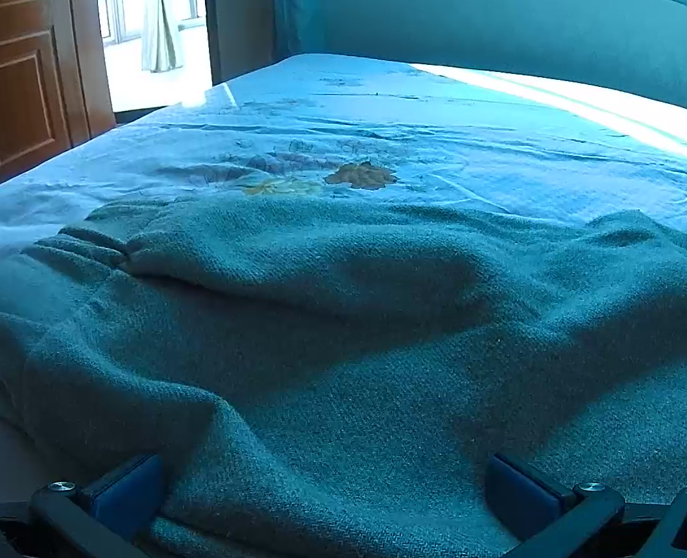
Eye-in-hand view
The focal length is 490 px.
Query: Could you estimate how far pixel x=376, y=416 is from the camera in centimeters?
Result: 14.7 centimetres
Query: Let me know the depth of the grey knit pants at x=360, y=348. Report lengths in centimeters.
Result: 17.3 centimetres
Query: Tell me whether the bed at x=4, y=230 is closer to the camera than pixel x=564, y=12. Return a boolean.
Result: true
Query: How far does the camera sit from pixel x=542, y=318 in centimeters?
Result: 17.6 centimetres
